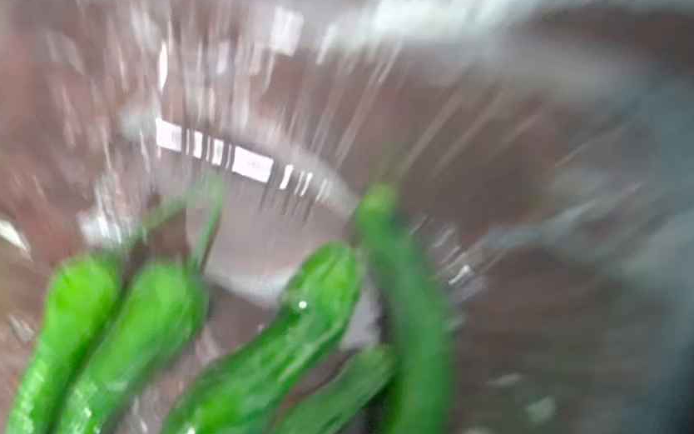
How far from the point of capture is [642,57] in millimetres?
181

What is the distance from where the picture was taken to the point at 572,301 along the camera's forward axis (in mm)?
165

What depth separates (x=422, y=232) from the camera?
16.2cm

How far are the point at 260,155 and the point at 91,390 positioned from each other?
0.07 meters

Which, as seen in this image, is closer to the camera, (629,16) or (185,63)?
(185,63)

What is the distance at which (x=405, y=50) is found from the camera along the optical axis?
17.1cm

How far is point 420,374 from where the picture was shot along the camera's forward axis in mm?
145

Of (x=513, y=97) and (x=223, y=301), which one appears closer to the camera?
(x=223, y=301)

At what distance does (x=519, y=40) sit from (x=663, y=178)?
0.155ft

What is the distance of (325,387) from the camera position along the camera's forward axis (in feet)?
0.46

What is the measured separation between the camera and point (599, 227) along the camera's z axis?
0.557 feet

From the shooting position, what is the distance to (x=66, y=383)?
12.7 cm

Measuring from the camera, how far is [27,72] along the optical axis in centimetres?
15.2

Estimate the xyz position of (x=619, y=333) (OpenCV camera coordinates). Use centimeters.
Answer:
(6.3, 2.8, 16.5)

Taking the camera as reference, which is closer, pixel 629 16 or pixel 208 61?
pixel 208 61

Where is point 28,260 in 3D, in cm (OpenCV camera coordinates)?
(-8.8, 0.9, 14.1)

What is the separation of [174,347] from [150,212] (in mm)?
37

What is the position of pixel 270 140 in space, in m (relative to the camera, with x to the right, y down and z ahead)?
(-0.022, -0.019, 0.160)

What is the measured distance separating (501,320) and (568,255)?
0.87 inches

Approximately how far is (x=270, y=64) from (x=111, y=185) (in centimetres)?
5.3

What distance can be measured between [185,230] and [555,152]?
96 mm
